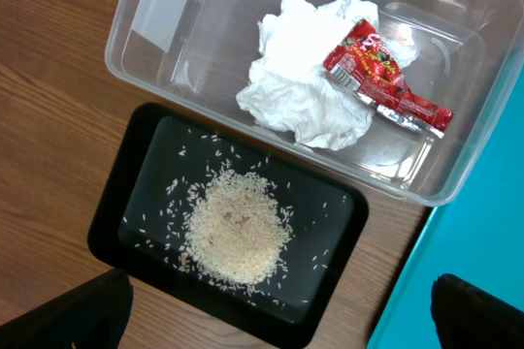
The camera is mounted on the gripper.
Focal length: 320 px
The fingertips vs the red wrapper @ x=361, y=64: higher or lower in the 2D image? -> lower
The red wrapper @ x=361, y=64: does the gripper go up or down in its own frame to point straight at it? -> up
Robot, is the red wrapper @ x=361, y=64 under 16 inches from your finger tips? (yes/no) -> yes
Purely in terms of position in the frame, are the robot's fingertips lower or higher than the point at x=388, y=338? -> higher
